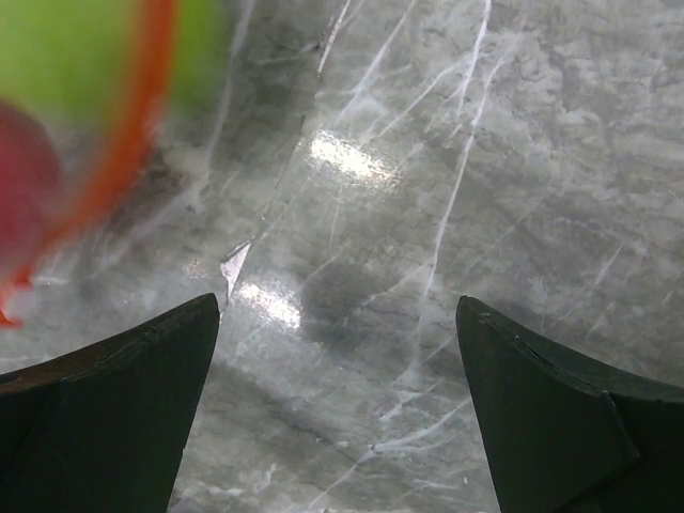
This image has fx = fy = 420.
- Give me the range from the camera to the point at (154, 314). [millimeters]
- 208 millimeters
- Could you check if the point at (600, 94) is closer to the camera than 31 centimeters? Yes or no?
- yes
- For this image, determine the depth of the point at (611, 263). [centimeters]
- 16 centimeters
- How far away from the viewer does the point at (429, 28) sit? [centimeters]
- 17 centimeters
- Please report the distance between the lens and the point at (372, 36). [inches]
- 7 inches
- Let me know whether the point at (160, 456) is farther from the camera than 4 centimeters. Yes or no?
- yes
